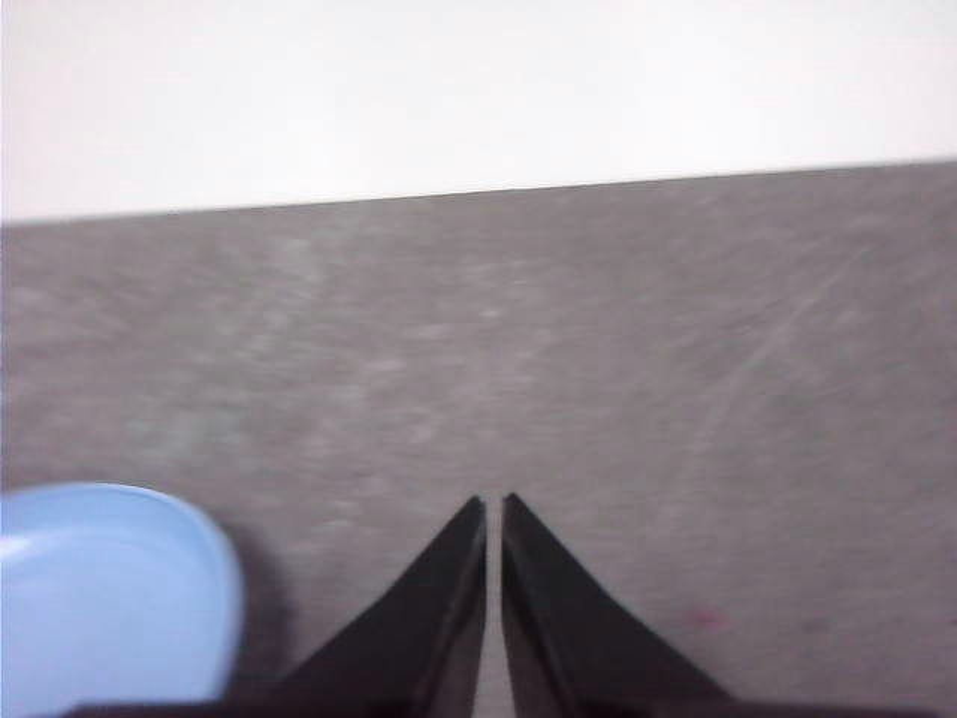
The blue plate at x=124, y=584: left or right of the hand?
Should be left.

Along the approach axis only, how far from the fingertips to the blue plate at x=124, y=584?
Around 0.129 m to go.

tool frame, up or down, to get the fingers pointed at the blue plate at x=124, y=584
The gripper should go down.

